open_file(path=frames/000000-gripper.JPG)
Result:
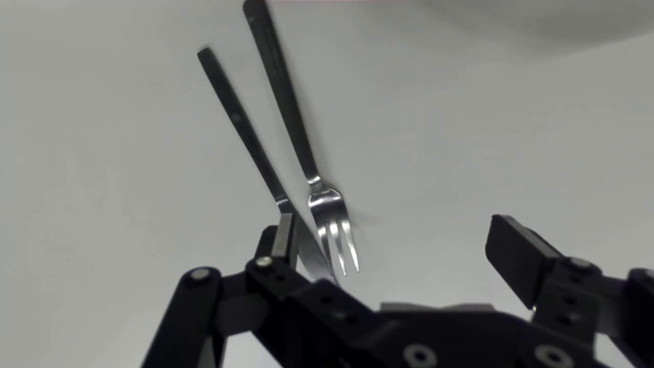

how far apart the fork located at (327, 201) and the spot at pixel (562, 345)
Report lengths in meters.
0.183
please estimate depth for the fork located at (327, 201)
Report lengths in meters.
0.248
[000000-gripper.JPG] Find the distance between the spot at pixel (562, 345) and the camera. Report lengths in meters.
0.072
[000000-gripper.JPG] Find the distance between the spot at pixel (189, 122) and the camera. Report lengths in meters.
0.249
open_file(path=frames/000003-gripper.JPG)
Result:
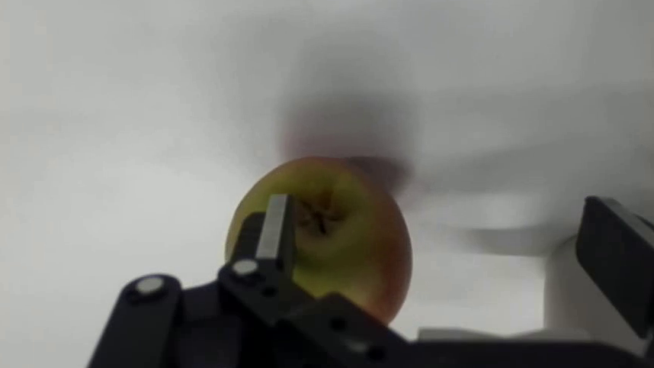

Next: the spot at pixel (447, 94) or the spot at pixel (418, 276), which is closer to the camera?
spot at pixel (447, 94)
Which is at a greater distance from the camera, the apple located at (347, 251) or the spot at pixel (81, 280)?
spot at pixel (81, 280)
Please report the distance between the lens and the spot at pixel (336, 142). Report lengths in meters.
0.203
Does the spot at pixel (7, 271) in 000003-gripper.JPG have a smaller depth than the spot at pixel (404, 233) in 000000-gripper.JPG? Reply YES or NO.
NO
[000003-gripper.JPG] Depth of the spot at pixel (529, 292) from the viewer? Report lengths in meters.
0.246
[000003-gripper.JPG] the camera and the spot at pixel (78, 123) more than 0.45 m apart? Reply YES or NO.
NO
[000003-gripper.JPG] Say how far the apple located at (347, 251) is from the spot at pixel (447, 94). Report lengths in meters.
0.064
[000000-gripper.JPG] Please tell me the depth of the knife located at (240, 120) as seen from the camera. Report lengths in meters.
0.242
